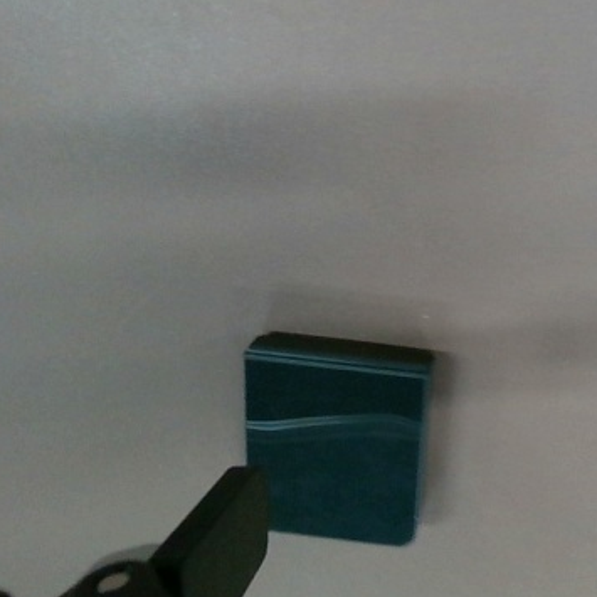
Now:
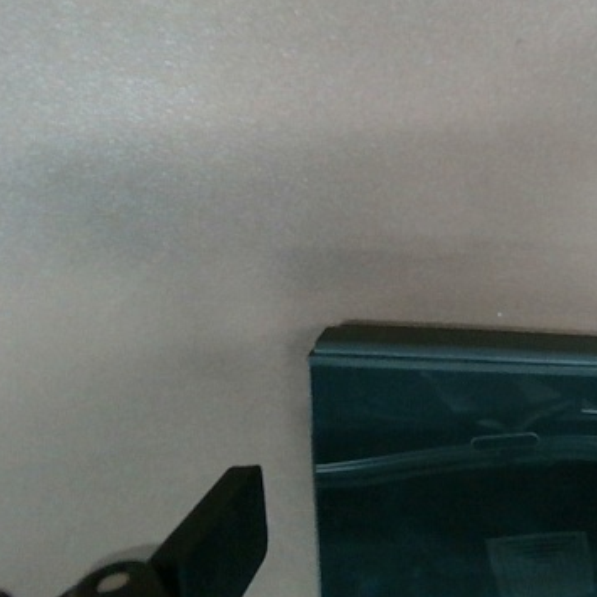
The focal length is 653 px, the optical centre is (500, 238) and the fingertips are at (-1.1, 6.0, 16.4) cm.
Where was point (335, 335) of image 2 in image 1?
[261, 342]
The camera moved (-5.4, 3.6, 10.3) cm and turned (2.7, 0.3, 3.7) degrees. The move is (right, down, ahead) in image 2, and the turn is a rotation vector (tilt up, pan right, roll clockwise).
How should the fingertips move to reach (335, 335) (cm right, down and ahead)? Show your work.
Match in image 1: (261, 342)
Lens distortion: small
Corrected for the turn = (261, 342) rotated by (-2.7, -0.3, -3.7) degrees = (263, 390)
Disparity in x = 263 - 335 = -72 px
Pixels from centre = 263 - 500 = -237 px
Depth = (focal length * move right - pixels from centre * move ahead) / disparity = (653 * (-5.4) - (-237) * 10.3) / (-72) = (-3526.2 - (-2441.1)) / (-72) = -1085.1 / (-72) = 15.1 cm
Right of the camera = (x - centre x) * depth / focal length = (335 - 500) * 15.1 / 653 = -3.8 cm
Down from the camera = (y - centre y) * depth / focal length = (335 - 238) * 15.1 / 653 = 2.2 cm
From the fingertips = (right, down, depth) - fingertips = (-3.8, 2.2, 15.1) - (-1.1, 6.0, 16.4) = (-2.7, -3.8, -1.3) cm
Would closing now pinch that exact spot? no
